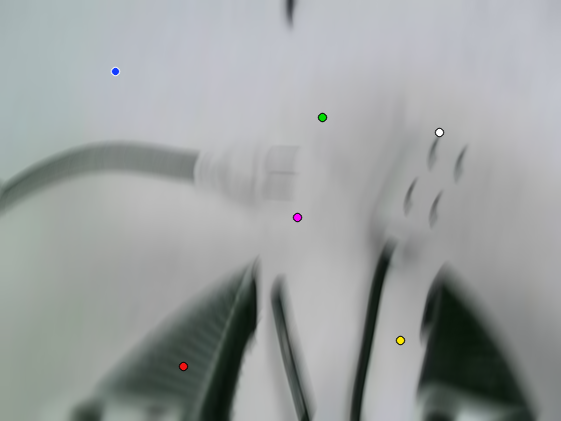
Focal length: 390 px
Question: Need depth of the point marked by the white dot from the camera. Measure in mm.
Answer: 191 millimeters

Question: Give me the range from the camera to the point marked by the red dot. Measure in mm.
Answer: 87 millimeters

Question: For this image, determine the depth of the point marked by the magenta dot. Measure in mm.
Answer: 205 millimeters

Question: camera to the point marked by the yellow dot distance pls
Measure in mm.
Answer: 197 millimeters

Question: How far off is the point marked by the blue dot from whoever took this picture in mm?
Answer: 220 millimeters

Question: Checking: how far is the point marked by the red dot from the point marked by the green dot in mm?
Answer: 146 millimeters

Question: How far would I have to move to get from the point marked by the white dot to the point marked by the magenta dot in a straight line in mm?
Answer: 80 millimeters

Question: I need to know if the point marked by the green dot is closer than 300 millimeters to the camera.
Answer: yes

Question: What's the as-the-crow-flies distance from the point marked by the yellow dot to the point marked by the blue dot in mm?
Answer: 208 millimeters

